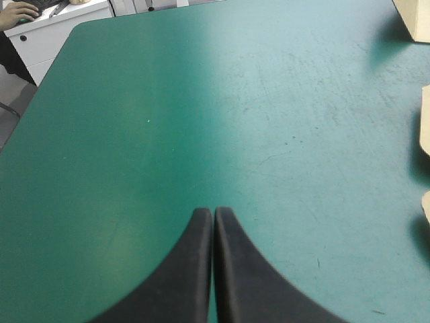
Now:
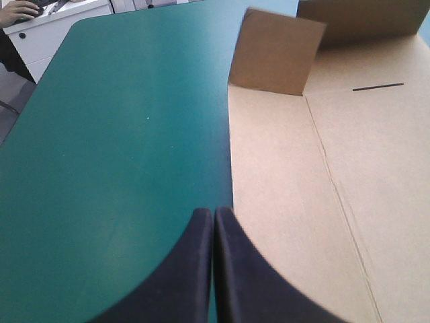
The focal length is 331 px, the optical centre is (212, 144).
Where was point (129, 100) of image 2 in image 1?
[130, 102]
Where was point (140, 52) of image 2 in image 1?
[141, 55]
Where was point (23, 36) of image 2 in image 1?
[24, 39]
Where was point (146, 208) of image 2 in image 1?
[147, 209]
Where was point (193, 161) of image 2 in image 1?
[194, 163]
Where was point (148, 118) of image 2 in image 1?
[148, 120]
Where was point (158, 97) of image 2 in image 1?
[159, 99]
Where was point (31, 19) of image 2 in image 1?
[32, 21]
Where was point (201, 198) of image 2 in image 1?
[202, 200]
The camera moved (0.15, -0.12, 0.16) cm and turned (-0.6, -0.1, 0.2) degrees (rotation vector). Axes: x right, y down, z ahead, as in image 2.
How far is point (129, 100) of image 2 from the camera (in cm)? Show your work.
In image 1: (130, 102)
Lens distortion: small
Without the rotation = (130, 102) rotated by (0.6, 0.1, -0.2) degrees = (130, 99)
Parallax in x = 130 - 129 = 1 px, too small to triangulate
Depth ≈ 46.5 cm
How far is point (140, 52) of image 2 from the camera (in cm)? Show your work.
In image 1: (141, 55)
Lens distortion: small
Without the rotation = (141, 55) rotated by (0.6, 0.1, -0.2) degrees = (141, 52)
Parallax in x = 141 - 140 = 1 px, too small to triangulate
Depth ≈ 56.4 cm
